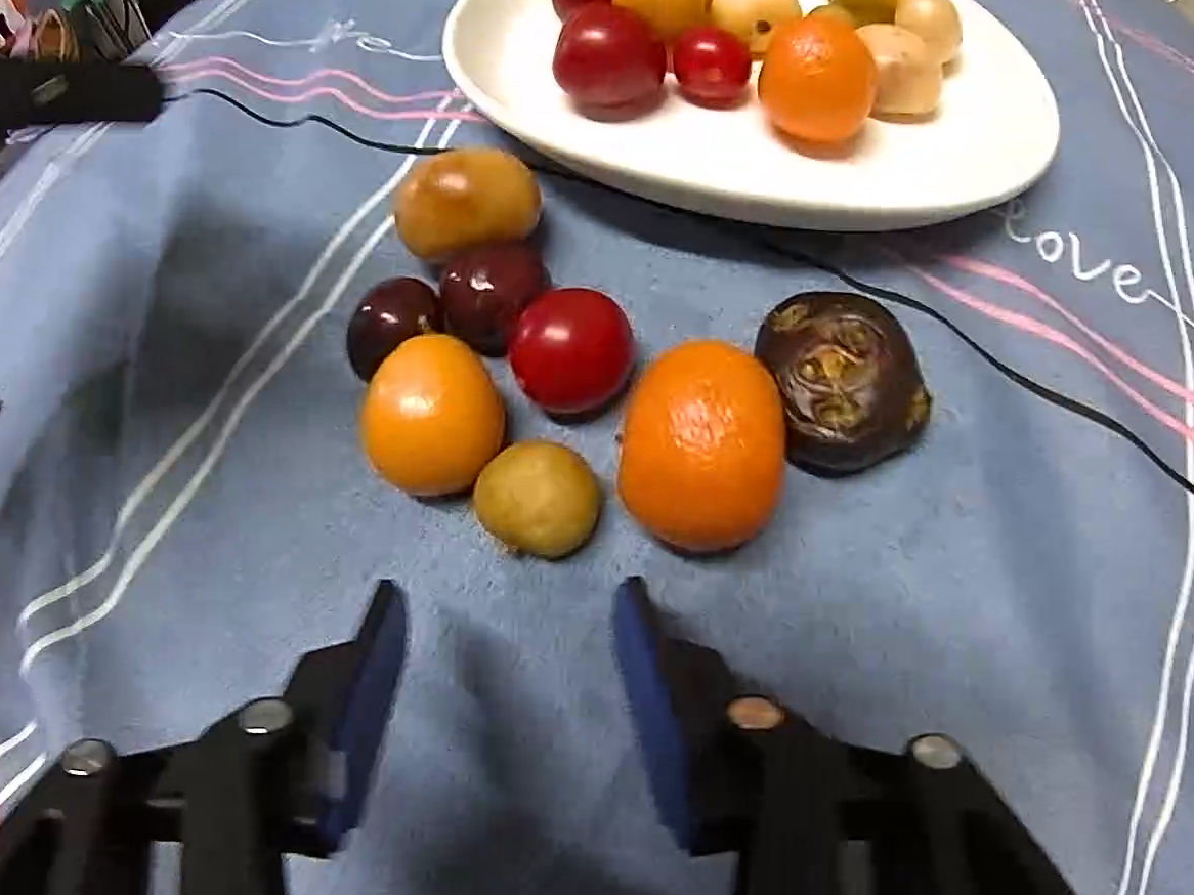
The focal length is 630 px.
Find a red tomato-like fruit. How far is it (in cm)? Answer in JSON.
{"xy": [573, 338], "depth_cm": 14.8}
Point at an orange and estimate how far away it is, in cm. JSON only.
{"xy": [699, 472], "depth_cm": 11.8}
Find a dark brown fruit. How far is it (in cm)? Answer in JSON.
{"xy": [841, 361], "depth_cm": 13.2}
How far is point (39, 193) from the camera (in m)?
0.32
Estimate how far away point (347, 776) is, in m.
0.07
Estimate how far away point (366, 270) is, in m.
0.21
